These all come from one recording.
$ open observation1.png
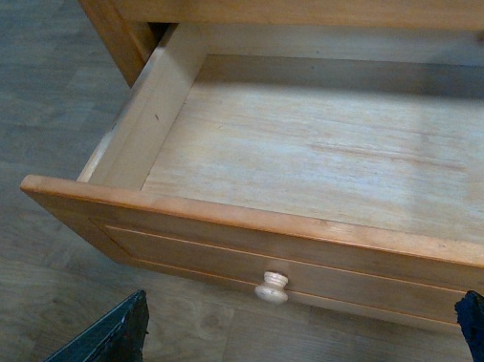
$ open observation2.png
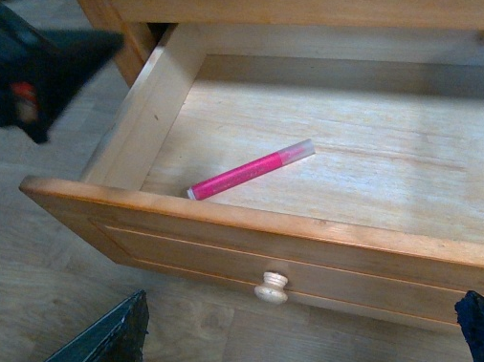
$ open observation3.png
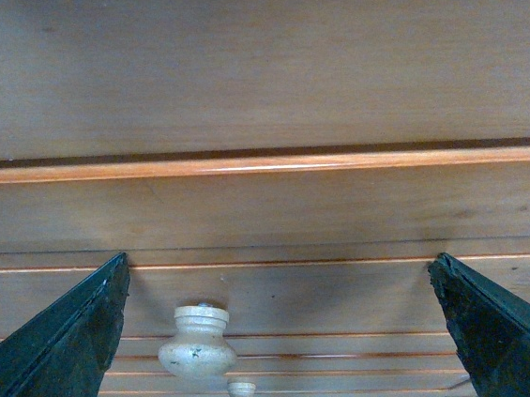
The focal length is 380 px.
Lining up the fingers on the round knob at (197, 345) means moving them 0.9 inches to the left and 1.2 inches down.
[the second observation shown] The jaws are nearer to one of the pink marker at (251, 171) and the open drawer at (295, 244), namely the open drawer.
